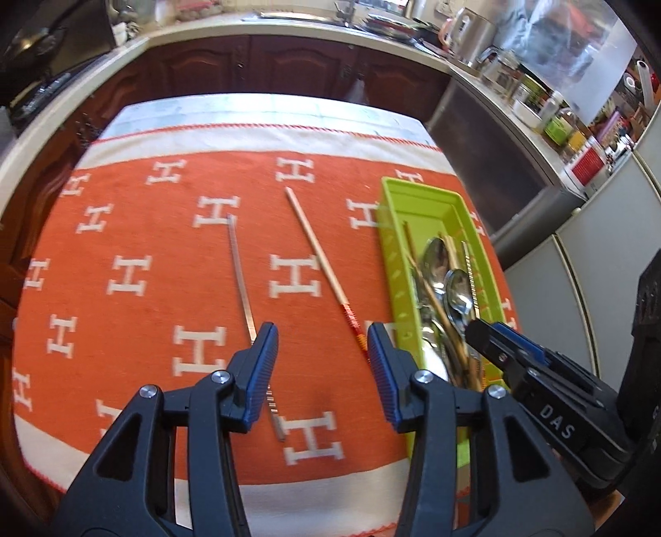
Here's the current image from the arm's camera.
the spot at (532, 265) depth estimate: 520 millimetres
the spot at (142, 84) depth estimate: 514 millimetres
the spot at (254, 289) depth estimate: 226 millimetres
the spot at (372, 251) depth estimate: 275 millimetres
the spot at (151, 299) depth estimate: 198 millimetres
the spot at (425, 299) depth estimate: 242 millimetres
